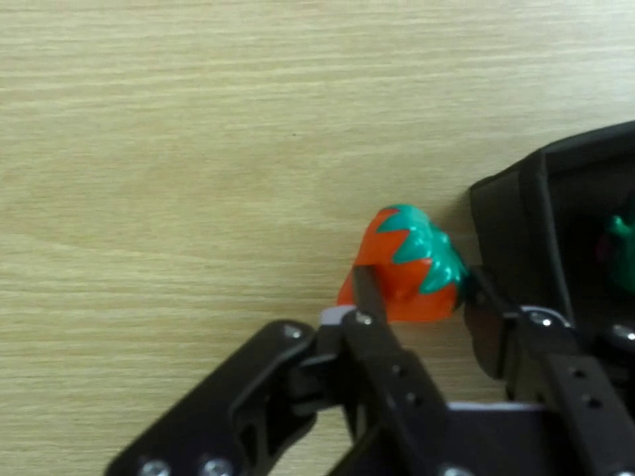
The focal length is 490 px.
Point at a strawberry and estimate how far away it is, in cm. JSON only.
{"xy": [407, 262], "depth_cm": 16.6}
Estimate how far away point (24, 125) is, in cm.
21.8
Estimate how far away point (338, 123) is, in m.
0.225
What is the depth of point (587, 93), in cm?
23.0
